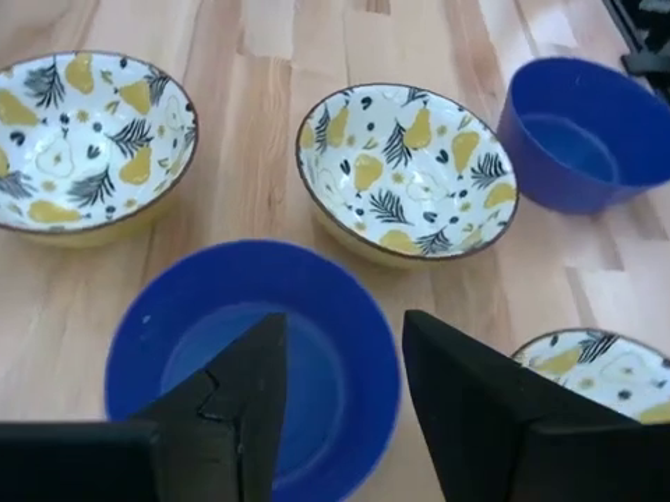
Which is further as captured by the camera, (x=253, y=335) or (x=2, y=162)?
(x=2, y=162)

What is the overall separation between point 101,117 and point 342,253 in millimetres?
166

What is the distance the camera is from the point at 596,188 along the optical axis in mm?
280

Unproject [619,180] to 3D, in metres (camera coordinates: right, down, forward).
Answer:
(0.207, -0.051, 0.341)

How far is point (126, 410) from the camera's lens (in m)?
0.175

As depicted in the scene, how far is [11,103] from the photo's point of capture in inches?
9.19

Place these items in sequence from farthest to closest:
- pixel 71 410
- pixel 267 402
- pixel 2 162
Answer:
pixel 2 162 > pixel 71 410 > pixel 267 402

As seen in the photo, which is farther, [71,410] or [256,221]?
[256,221]

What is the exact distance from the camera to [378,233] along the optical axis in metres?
0.270

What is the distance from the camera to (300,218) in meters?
0.279

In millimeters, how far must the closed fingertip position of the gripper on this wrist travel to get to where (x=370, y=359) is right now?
105

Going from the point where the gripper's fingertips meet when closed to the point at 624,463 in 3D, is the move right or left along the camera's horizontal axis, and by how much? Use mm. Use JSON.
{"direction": "right", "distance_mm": 24}

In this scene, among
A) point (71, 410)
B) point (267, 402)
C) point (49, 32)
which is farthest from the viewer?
point (49, 32)

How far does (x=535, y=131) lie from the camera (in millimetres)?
357

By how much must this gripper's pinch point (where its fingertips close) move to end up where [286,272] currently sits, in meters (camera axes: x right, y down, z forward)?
(-0.028, -0.009, 0.111)

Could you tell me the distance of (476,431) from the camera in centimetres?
7.3

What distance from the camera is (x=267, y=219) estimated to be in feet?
0.900

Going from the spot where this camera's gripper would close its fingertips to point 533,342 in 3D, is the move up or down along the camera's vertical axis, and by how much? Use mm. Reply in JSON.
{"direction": "down", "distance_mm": 19}

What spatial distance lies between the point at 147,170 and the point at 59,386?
127 millimetres

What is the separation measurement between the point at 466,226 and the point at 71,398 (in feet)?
0.732

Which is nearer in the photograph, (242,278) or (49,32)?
(242,278)

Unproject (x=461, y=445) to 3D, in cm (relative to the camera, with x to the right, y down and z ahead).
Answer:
(2.1, 3.3, 7.8)

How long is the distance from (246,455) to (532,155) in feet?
0.901

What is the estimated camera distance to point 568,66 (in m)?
0.337

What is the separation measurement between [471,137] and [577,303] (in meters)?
0.120

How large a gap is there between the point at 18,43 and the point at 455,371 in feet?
1.279

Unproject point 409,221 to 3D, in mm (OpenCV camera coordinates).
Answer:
(45, -18, 280)
